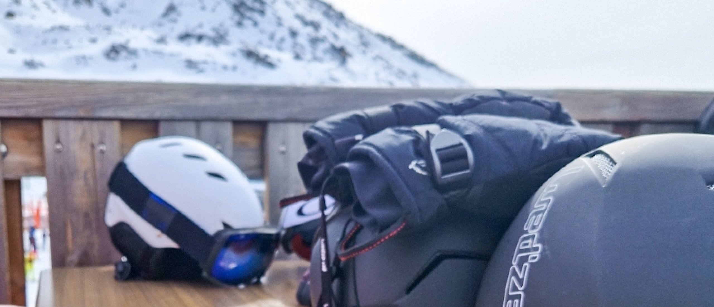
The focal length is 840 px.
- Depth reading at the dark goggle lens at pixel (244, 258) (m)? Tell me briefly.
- Around 1.35 m.
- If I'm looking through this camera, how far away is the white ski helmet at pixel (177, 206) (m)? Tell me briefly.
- Somewhere near 1.35 m.
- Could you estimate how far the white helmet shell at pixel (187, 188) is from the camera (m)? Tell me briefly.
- Approximately 1.36 m.
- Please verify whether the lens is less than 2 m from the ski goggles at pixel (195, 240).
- yes
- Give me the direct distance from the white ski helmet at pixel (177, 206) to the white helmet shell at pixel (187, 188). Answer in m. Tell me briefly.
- Looks like 0.03 m.
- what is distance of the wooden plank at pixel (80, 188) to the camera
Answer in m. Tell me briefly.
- About 1.52 m.
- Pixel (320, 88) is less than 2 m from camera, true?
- yes
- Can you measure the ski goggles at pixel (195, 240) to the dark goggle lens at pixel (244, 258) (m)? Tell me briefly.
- About 0.08 m apart.
